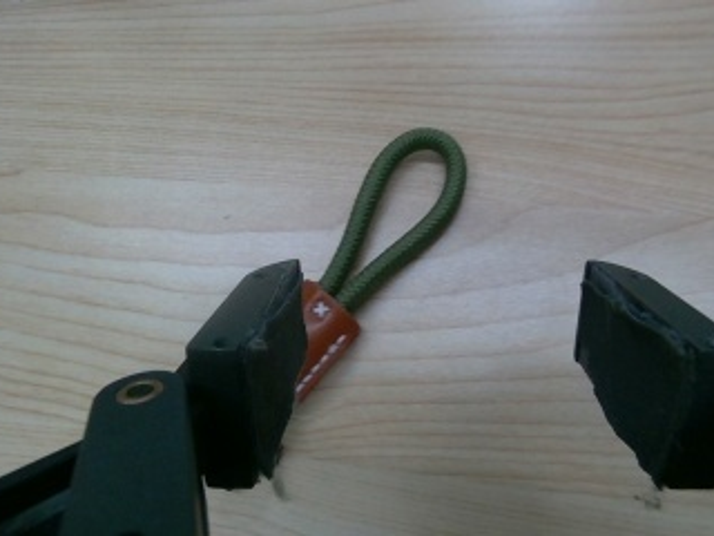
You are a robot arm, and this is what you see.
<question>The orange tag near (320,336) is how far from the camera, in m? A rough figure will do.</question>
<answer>0.14</answer>
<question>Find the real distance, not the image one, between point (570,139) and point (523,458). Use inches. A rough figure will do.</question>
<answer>4</answer>
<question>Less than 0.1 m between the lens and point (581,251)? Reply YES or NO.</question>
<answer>NO</answer>
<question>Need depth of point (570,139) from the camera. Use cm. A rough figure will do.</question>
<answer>16</answer>
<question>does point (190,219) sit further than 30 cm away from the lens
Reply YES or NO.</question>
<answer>NO</answer>
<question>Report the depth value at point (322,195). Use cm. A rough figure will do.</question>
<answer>17</answer>
